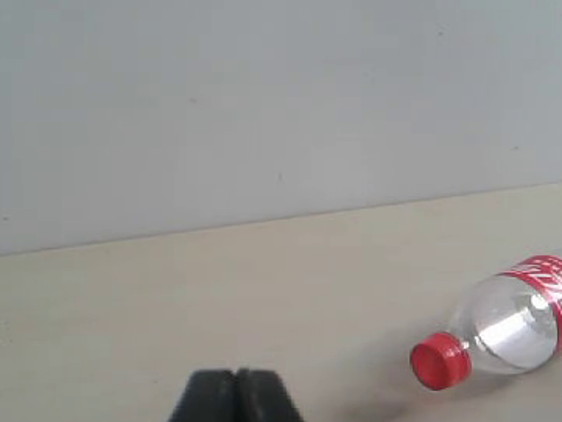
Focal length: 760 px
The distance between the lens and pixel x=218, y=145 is 27.0 inches.
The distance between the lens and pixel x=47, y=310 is 23.0 inches.
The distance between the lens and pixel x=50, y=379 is 19.7 inches.
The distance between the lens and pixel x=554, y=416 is 18.3 inches.
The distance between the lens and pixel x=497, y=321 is 18.9 inches.
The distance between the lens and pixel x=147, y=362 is 20.3 inches.
